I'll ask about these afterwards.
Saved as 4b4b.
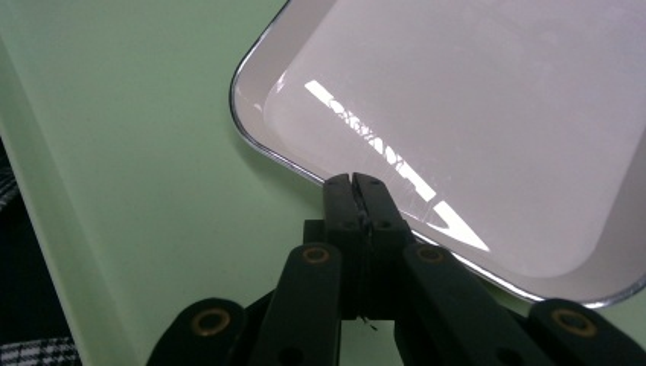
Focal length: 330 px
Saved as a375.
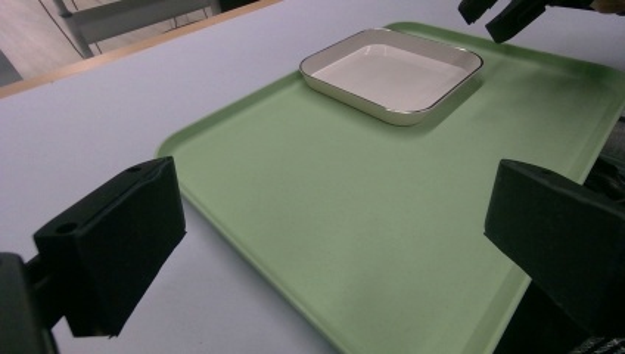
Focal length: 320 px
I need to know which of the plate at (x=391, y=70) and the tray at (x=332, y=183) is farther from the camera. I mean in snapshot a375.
plate
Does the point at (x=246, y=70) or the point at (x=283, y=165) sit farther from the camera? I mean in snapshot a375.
point at (x=246, y=70)
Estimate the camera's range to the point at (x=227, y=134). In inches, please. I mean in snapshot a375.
11.3
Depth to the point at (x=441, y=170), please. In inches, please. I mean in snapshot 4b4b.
5.0
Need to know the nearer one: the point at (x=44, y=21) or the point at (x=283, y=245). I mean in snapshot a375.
point at (x=283, y=245)
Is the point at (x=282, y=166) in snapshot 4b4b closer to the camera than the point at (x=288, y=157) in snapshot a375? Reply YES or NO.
YES
